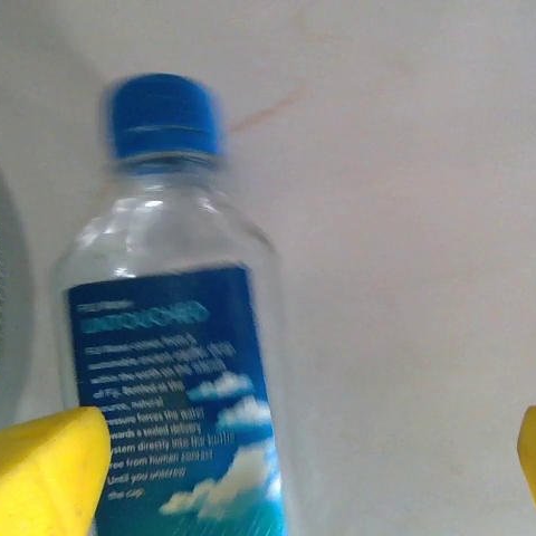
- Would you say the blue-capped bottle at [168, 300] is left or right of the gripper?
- Left
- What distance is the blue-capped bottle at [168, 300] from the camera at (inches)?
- Approx. 4.1 in
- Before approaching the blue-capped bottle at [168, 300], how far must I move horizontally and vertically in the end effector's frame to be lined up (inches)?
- 1.4 in to the left and 0.8 in up
